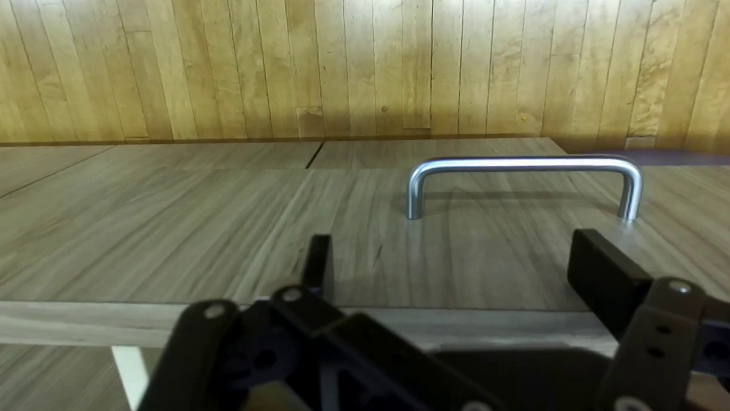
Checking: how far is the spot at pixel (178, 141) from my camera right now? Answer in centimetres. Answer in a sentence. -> It's roughly 98.1 cm from the lens.
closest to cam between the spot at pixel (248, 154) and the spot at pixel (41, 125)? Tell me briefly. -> Should be the spot at pixel (248, 154).
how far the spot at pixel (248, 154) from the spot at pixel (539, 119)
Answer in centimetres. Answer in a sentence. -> They're about 59.5 cm apart.
